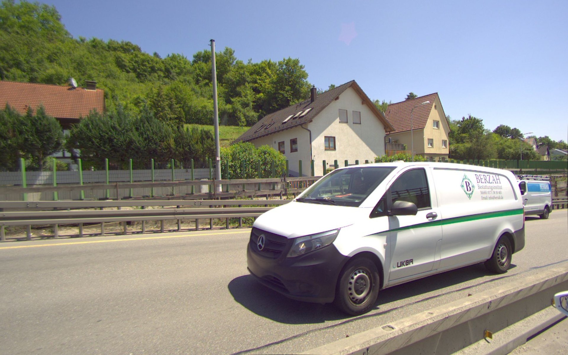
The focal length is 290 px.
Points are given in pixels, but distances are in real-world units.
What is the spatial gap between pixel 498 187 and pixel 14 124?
18.8 meters

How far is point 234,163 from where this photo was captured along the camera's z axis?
1942cm

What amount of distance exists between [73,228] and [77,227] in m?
0.85

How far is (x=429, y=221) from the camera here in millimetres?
4110

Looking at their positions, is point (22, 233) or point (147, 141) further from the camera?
point (147, 141)

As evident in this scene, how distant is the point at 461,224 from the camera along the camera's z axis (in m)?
4.50

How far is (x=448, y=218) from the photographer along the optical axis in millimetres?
4298

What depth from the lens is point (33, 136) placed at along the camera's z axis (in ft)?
46.0

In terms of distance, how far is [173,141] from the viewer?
57.7ft

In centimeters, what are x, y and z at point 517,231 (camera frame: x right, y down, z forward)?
(434, 93, 546)

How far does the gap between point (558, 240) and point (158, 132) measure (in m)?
17.7

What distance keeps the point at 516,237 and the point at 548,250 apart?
7.96 feet

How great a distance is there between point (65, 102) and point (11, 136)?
48.9 ft

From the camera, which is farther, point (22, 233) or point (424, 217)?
point (22, 233)

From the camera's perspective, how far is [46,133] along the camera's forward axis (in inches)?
568

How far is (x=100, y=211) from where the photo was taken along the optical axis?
7.69 meters

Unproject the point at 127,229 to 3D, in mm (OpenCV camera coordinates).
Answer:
(-4640, 1404, 8507)

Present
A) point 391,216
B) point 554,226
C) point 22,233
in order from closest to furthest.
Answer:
1. point 391,216
2. point 22,233
3. point 554,226

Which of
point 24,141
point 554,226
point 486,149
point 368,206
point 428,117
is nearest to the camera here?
point 368,206

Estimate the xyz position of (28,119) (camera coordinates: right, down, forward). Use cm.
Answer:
(-1242, -278, 1406)

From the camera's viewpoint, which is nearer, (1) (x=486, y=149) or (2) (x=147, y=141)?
(2) (x=147, y=141)

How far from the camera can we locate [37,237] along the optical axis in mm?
7180

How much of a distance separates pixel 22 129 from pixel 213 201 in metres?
11.5
